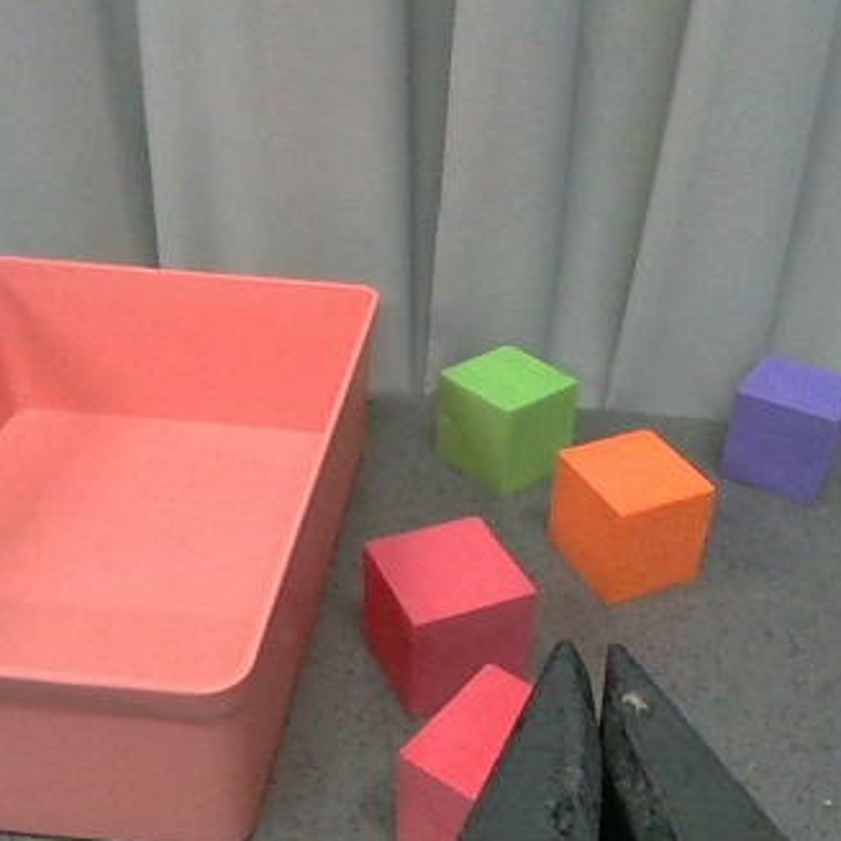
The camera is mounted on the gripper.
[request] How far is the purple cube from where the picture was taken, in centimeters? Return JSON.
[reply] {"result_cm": 60.3}
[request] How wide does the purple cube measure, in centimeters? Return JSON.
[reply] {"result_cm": 6.2}
